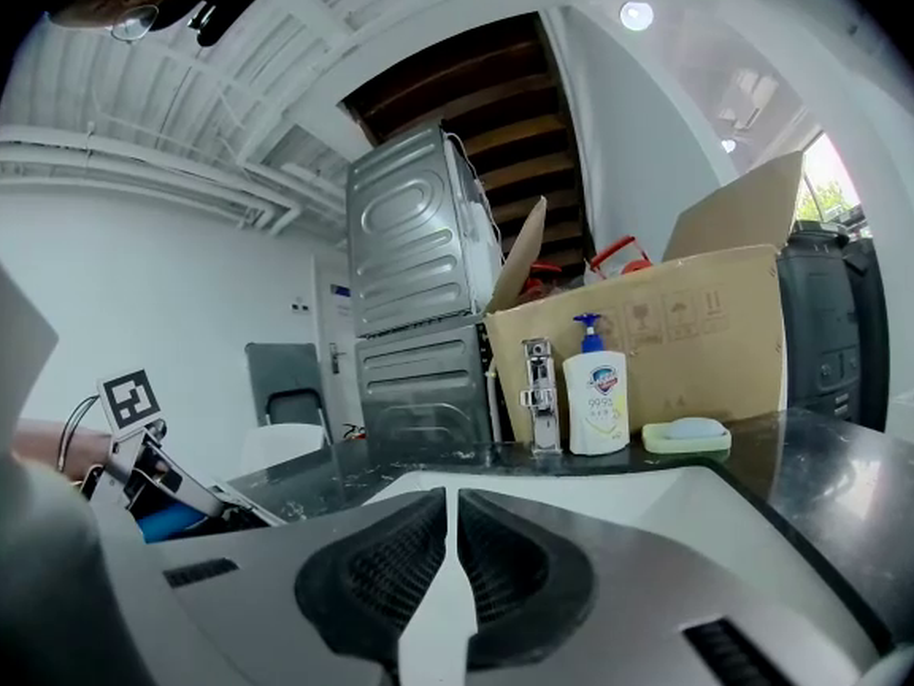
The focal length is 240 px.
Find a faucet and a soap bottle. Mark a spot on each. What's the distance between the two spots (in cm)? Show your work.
Faucet: pixel (540, 393), depth ~ 35.0 cm
Soap bottle: pixel (597, 399), depth ~ 30.1 cm
Gap in the image plane ~ 6.7 cm
Depth gap = 35.0 - 30.1 = 4.9 cm
Total distance = sqrt(gap in the image plane**2 + depth gap**2) = sqrt(6.7**2 + 4.9**2) = 8.3 cm
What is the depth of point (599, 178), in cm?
133.0
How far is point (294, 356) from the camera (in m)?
1.861
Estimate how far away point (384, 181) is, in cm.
80.4
